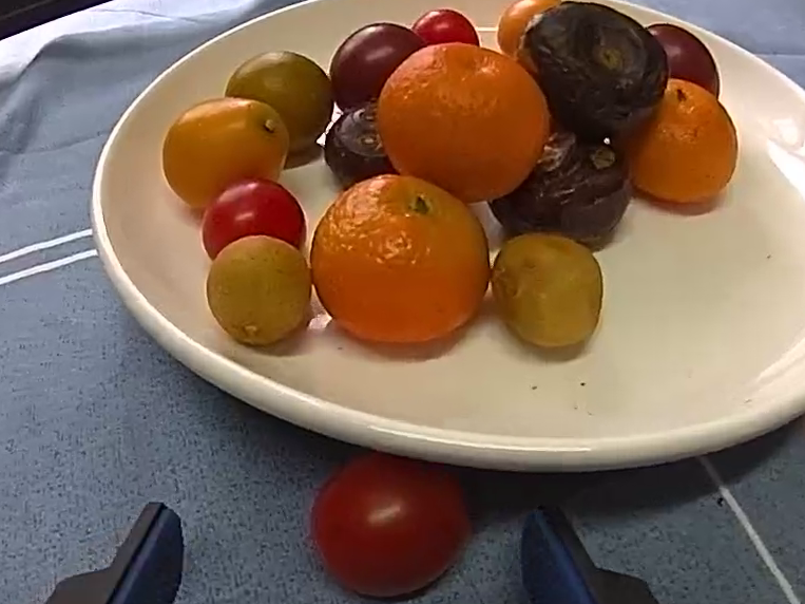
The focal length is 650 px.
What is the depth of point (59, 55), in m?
0.332
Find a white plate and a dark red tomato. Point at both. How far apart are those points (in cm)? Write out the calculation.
White plate: pixel (743, 309), depth ~ 15.9 cm
Dark red tomato: pixel (391, 524), depth ~ 11.5 cm
Difference in the image plane ~ 11.2 cm
Depth difference = 15.9 - 11.5 = 4.4 cm
Total distance = sqrt(difference in the image plane**2 + depth difference**2) = sqrt(11.2**2 + 4.4**2) = 12.0 cm
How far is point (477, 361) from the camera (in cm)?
15.5
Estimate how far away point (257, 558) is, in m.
0.133
